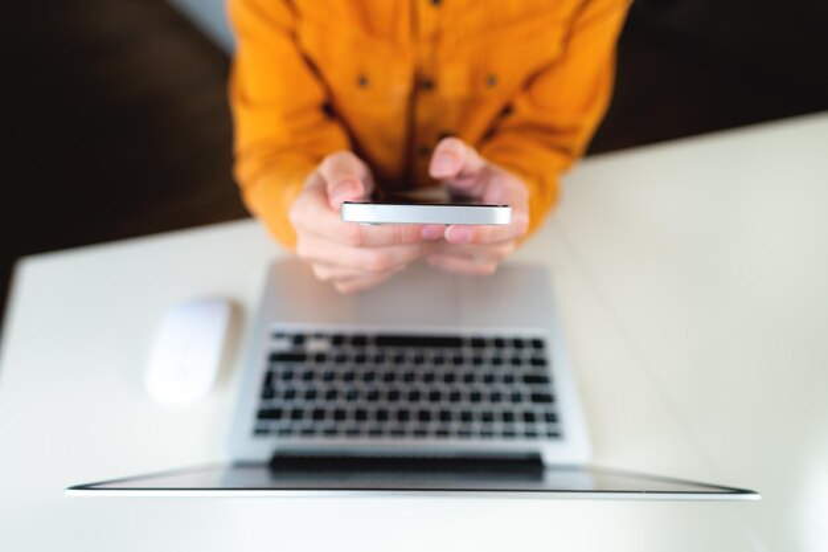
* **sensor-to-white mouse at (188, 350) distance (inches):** 22.3
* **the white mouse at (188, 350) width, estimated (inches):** 2.5
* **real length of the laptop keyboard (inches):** 9.5
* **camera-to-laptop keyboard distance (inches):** 21.4
